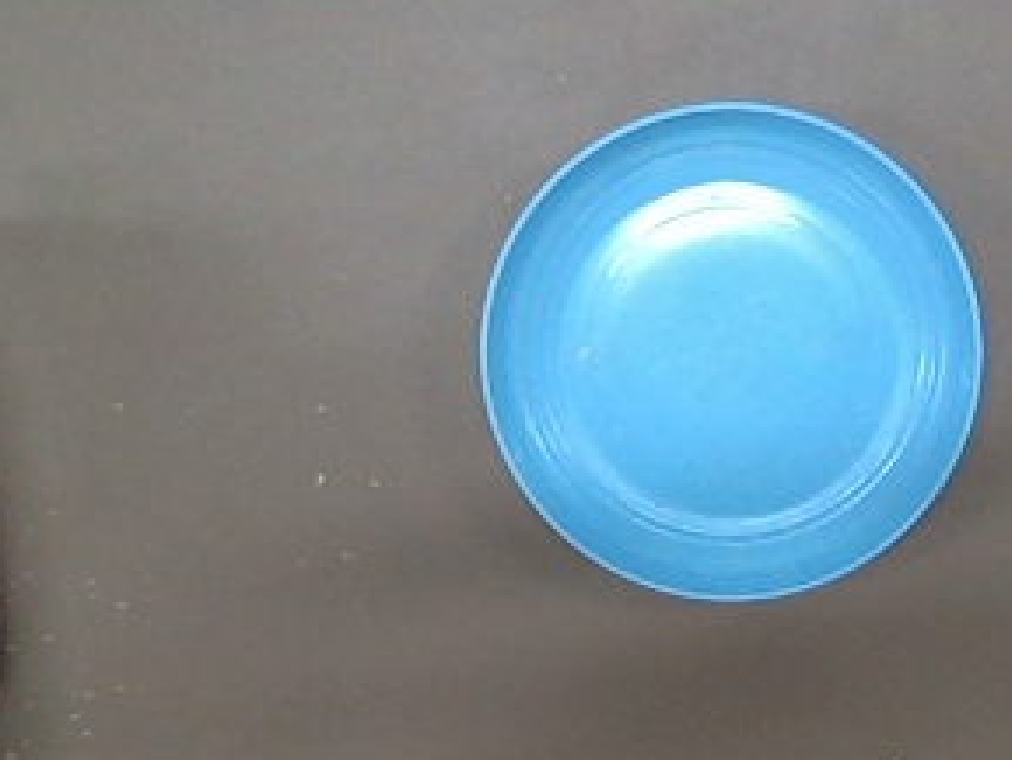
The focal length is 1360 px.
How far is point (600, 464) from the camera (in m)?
0.558
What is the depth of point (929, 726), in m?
0.573
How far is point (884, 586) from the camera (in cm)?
56.9
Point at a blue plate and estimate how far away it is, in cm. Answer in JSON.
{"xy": [730, 309], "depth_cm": 55.3}
